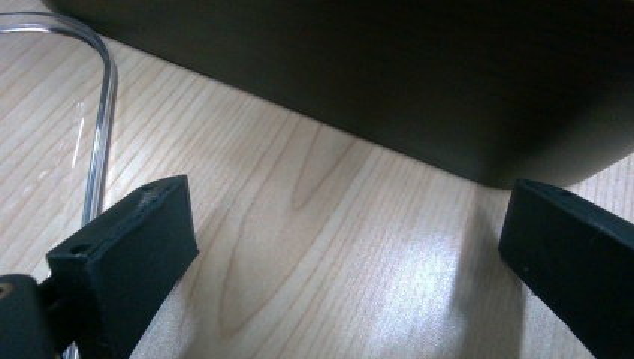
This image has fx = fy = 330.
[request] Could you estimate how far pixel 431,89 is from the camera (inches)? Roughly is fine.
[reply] about 3 in
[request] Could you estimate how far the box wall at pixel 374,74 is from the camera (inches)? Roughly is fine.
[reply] about 3 in
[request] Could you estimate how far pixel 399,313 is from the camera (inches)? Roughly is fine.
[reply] about 3 in
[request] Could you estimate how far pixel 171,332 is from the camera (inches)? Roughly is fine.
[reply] about 3 in
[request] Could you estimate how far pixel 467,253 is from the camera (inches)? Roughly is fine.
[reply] about 4 in
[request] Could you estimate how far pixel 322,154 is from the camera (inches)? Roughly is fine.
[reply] about 4 in
